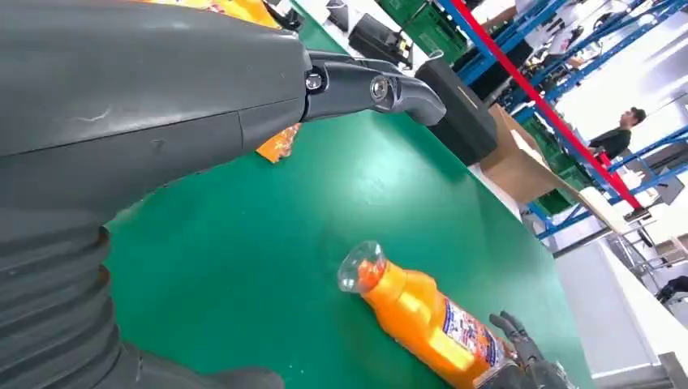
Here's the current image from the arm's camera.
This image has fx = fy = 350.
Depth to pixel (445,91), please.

76.9 cm.

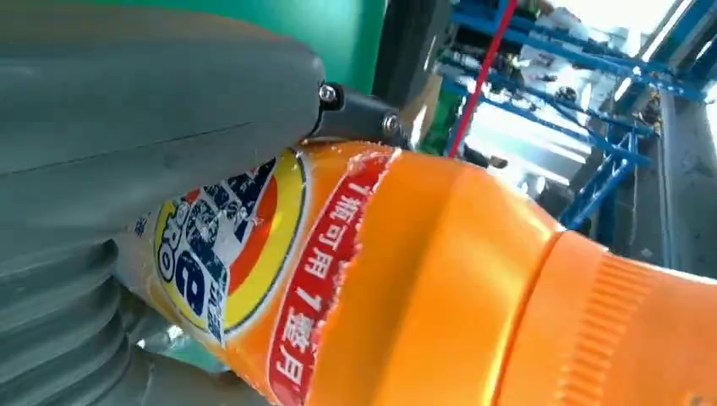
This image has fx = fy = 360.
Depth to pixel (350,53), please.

67.5 cm.

